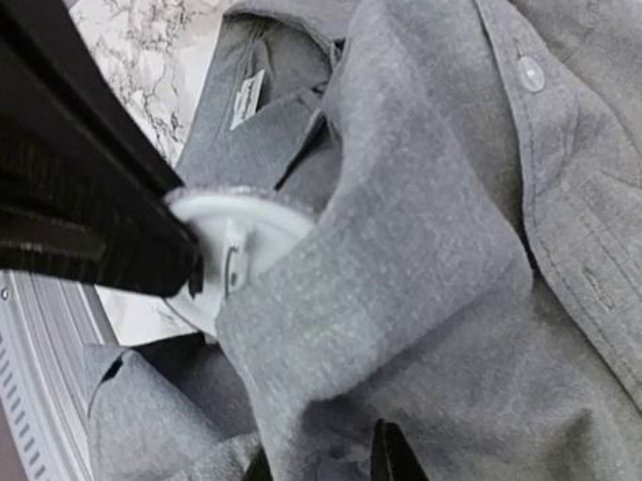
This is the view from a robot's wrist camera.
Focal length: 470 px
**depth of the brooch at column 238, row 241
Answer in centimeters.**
Estimated at 7.7 centimeters.

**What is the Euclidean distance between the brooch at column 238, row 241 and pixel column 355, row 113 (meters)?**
Looks like 0.034 meters.

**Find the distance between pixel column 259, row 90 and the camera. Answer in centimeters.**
Approximately 24.6 centimeters.

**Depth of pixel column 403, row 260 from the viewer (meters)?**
Pixel column 403, row 260 sits about 0.079 meters away.

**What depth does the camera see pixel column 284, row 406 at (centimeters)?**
About 7.3 centimeters from the camera.

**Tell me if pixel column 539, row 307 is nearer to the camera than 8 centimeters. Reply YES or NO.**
NO

